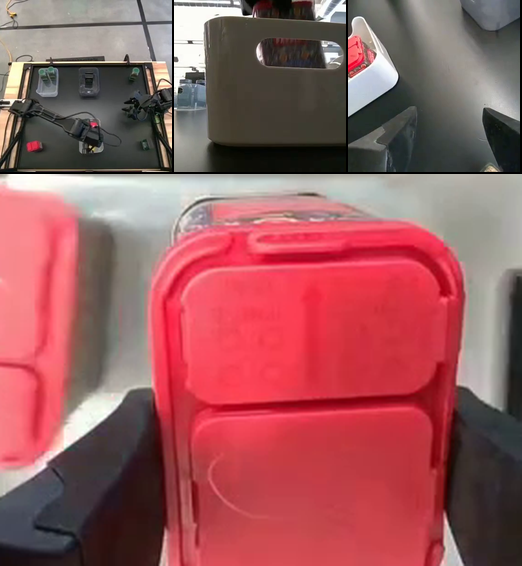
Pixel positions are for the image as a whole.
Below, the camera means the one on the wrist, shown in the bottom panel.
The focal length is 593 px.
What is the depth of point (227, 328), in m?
0.088
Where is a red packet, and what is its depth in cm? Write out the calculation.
Location: (307, 413)
Edge pixels: (158, 406), (453, 406)
Apparent size = 453 - 158 = 295 px
Real size ≈ 4.6 cm
Distance from the camera = focal length × real size / apparent size = 593 × 4.6 / 295 = 9.2 cm
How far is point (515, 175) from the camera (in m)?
0.158
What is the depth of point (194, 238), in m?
0.088
